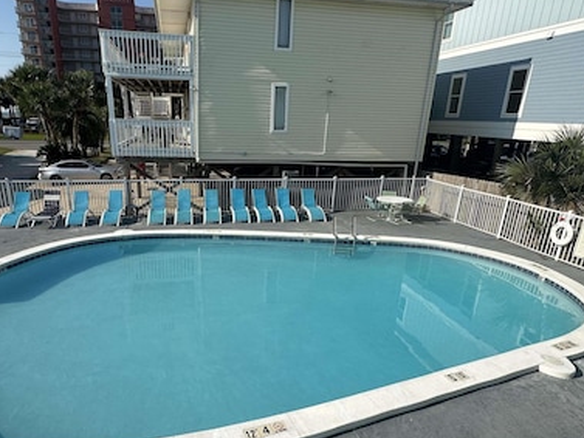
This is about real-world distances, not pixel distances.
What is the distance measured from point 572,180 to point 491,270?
10.2ft

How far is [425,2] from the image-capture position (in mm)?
16956

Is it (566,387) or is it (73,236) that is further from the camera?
(73,236)

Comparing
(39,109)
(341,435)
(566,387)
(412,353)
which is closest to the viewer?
(341,435)

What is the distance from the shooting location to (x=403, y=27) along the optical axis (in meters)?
17.3

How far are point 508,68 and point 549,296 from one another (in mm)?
11944

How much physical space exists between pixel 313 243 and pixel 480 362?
7.53 meters

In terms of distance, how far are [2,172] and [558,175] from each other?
102 ft

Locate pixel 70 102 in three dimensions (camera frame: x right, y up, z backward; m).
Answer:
(-17.85, 9.19, -30.89)

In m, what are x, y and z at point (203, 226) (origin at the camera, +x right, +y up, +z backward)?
(-3.16, -0.32, -13.66)

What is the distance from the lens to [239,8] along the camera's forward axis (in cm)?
1522

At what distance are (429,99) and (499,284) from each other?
32.9 feet

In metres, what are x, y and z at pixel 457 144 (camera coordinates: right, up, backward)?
(9.11, 4.03, -24.33)

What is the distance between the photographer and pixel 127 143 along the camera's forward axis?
15.2m

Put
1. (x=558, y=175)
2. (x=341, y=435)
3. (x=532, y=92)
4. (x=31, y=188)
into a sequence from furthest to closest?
(x=532, y=92)
(x=31, y=188)
(x=558, y=175)
(x=341, y=435)

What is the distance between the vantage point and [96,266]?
10.9m

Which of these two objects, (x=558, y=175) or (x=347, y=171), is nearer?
(x=558, y=175)

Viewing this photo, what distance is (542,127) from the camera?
17117 mm

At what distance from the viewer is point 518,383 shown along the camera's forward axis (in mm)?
6069

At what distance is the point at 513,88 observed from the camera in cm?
1853

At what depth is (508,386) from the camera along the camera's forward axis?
5.98 meters

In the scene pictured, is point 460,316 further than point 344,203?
No

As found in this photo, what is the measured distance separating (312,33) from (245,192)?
660 centimetres
